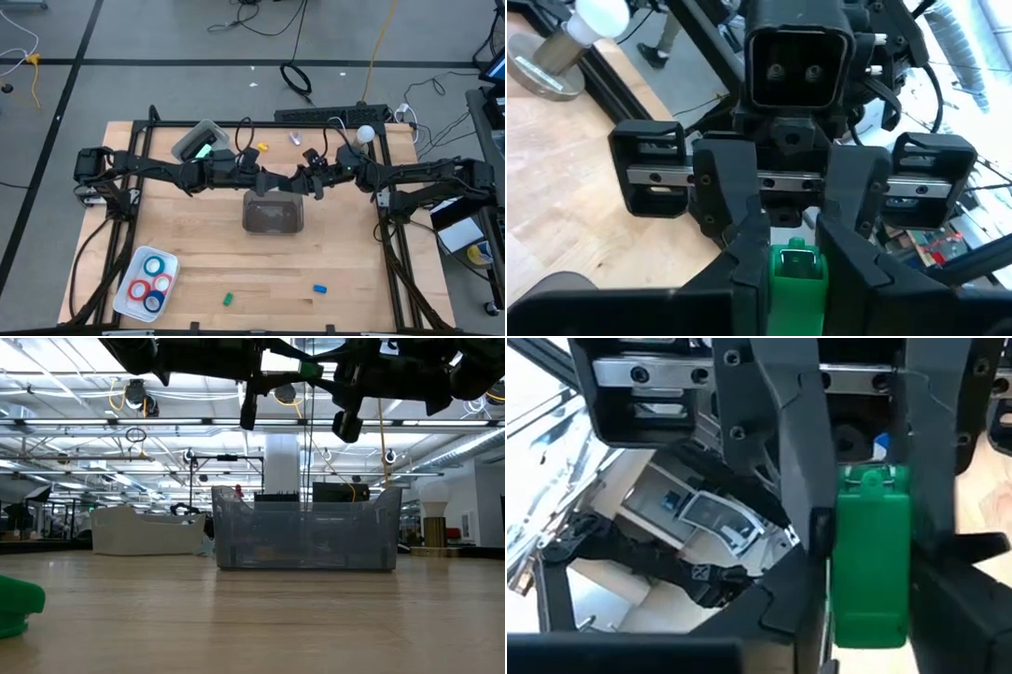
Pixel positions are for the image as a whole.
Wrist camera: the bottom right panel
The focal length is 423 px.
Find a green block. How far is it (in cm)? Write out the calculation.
Position in the image: (870, 550)
Edges: (867, 647), (874, 466)
Span in the image = √((874 − 867)² + (647 − 466)²) = 181 px
Actual span ≈ 3.9 cm
Depth = focal length × actual span / span in the image = 423 × 3.9 / 181 = 9.1 cm
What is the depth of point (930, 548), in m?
0.088
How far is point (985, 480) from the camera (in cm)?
52.8
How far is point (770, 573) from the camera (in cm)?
7.8
